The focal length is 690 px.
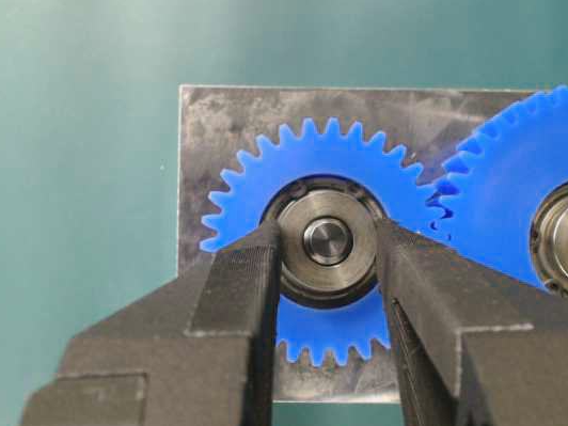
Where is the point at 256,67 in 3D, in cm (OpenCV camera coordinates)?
(-1.0, -5.1, 24.8)

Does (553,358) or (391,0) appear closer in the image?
(553,358)

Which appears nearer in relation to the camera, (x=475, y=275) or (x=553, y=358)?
(x=553, y=358)

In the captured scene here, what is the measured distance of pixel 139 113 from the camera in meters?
0.25

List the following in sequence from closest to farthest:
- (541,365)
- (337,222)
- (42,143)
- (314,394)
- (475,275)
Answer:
(541,365)
(475,275)
(337,222)
(314,394)
(42,143)

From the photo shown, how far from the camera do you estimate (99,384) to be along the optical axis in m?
0.08

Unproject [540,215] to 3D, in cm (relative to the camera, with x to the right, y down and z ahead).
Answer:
(6.7, 0.1, 18.1)

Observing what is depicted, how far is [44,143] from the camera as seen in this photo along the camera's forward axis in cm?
24.6

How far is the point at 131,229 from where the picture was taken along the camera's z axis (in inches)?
9.59

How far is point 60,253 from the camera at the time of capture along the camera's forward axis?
0.24 meters

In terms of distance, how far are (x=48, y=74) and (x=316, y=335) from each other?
5.43 inches

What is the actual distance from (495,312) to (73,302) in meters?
0.18

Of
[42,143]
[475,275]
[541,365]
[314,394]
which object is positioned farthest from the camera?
[42,143]

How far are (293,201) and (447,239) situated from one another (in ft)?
0.14

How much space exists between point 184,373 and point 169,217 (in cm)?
16.7

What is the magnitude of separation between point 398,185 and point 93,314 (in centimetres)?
12.3

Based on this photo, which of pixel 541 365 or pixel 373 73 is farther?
pixel 373 73

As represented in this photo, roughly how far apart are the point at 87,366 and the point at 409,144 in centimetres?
15.7

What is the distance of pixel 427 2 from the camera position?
249mm

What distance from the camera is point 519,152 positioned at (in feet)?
0.59

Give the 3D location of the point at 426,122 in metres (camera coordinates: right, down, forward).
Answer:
(0.045, -0.029, 0.220)

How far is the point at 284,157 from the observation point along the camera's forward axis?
17.9 cm

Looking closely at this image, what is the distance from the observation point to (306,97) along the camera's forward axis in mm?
220
